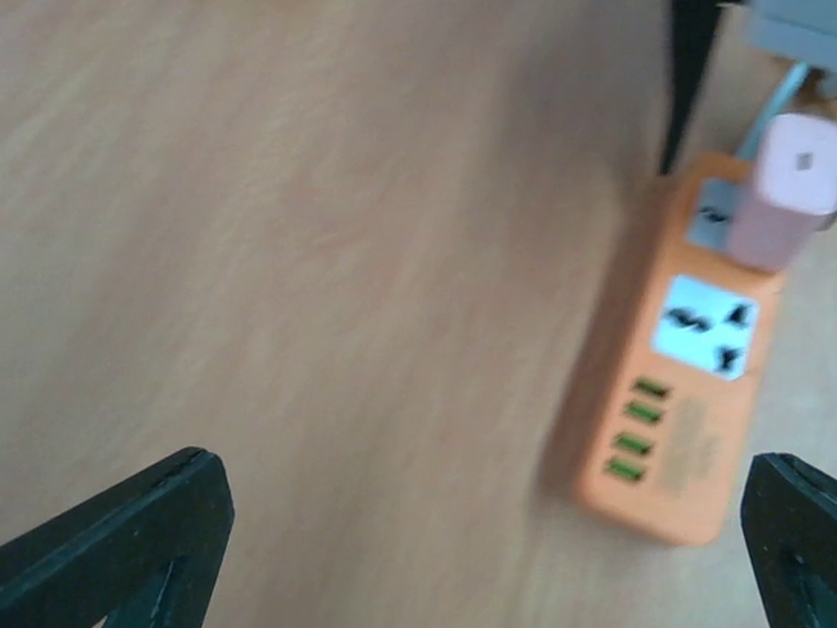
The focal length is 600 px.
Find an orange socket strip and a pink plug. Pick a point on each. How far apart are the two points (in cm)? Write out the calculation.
Orange socket strip: pixel (666, 448), depth: about 21.2 cm
Pink plug: pixel (796, 188), depth: about 20.3 cm
Difference across the image: about 10.0 cm
Depth difference = 21.2 - 20.3 = 0.9 cm
Distance = sqrt(difference across the image^2 + depth difference^2) = sqrt(10.0^2 + 0.9^2) = 10.0 cm
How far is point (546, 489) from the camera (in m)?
0.235
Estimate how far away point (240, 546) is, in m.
0.227
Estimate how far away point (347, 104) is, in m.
0.309
